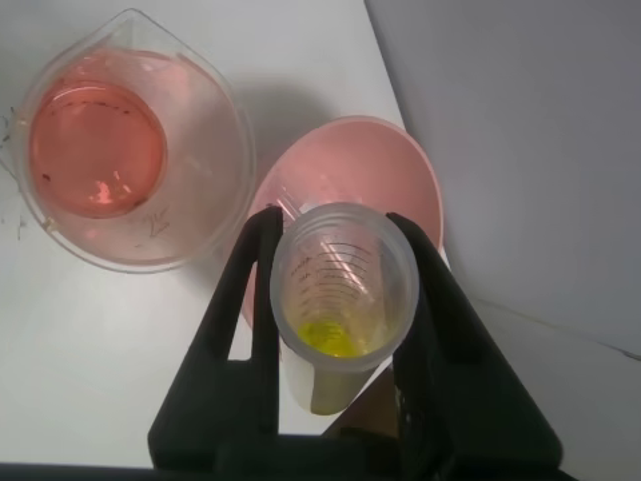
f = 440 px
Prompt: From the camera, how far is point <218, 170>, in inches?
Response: Approximately 10.6 inches.

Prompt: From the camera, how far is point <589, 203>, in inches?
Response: Approximately 11.3 inches.

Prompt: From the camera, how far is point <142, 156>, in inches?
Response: Approximately 9.3 inches.

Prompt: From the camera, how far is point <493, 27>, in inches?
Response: Approximately 10.1 inches.

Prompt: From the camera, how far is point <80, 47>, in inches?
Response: Approximately 8.3 inches.

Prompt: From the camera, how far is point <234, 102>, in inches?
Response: Approximately 10.4 inches.

